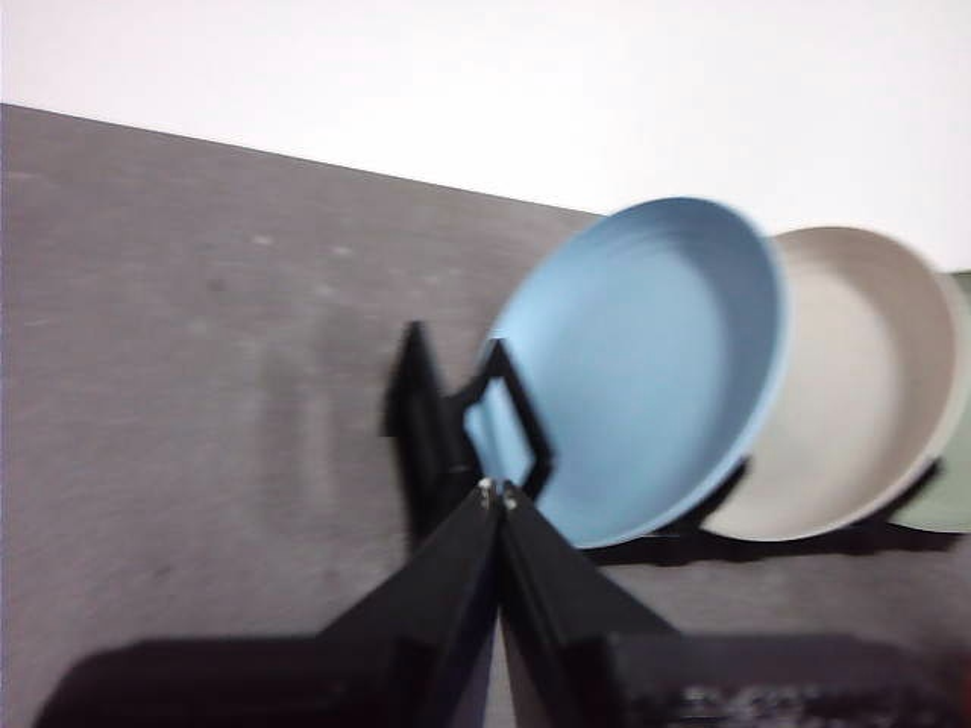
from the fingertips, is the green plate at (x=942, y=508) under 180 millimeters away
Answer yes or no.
No.
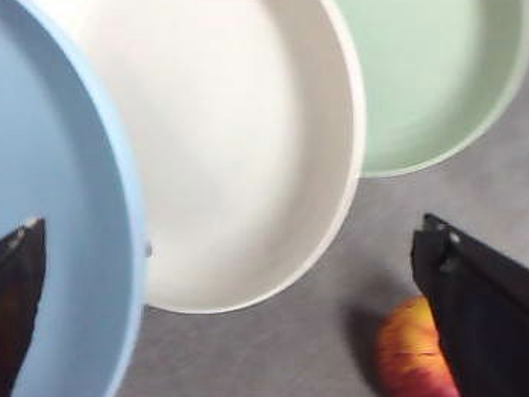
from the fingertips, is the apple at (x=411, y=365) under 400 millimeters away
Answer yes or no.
Yes.
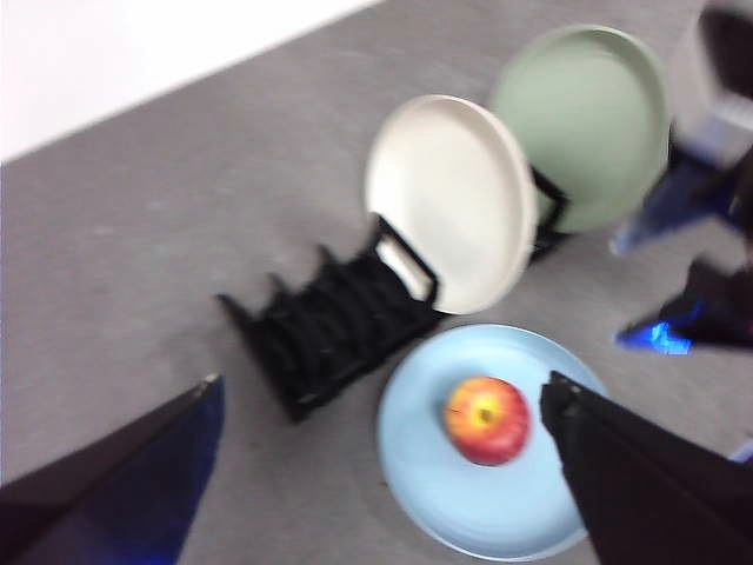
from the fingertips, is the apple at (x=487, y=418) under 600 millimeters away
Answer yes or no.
Yes.
